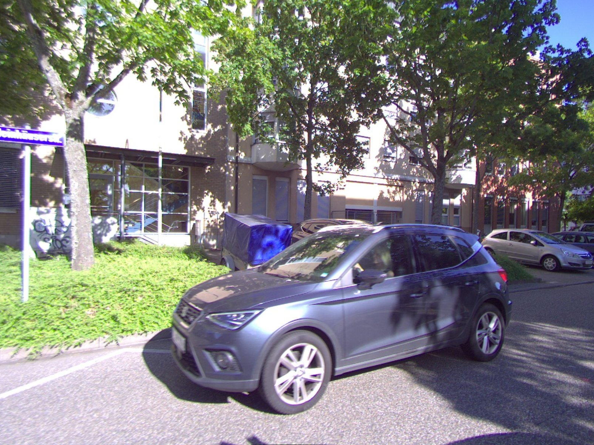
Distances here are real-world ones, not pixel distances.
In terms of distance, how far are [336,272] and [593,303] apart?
6751 millimetres

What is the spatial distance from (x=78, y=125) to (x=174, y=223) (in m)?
13.7

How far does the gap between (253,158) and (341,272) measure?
15.6 meters

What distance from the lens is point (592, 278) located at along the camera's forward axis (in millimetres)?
11266

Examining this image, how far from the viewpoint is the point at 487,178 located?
29.9 m

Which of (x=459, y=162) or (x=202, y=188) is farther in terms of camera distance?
(x=459, y=162)

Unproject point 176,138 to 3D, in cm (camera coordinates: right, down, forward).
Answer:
(-570, -382, 1719)

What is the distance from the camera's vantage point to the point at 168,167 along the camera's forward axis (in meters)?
19.8

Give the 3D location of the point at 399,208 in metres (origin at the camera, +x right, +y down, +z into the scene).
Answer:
(6.95, -0.88, 25.00)

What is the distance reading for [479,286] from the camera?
4.26 metres

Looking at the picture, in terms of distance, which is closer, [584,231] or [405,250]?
[405,250]

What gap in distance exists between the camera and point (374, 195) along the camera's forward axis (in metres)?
23.8

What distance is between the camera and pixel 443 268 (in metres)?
3.95

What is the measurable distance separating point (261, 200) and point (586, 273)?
14.0 meters

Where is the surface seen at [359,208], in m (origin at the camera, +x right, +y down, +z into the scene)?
(3.61, -0.77, 21.04)

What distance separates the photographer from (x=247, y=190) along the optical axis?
62.5 ft

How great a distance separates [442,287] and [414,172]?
23.1 m

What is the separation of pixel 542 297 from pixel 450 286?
566cm

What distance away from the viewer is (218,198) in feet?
60.0

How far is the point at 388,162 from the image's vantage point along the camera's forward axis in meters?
24.2

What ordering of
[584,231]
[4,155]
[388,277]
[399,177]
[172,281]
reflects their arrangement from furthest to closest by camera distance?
1. [399,177]
2. [584,231]
3. [4,155]
4. [172,281]
5. [388,277]

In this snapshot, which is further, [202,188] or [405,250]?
[202,188]

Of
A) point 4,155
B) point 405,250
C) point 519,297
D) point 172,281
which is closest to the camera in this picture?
point 405,250
